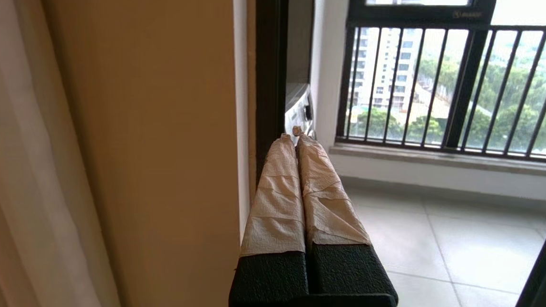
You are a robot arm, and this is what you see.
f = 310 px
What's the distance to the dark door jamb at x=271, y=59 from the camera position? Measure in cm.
48.9 cm
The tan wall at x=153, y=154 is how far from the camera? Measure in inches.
20.7 in
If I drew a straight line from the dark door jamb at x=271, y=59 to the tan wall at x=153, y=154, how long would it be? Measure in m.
0.255 m
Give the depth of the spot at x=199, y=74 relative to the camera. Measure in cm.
44.4 cm
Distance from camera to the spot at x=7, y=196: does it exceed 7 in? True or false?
true
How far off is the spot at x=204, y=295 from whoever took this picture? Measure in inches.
25.0 in
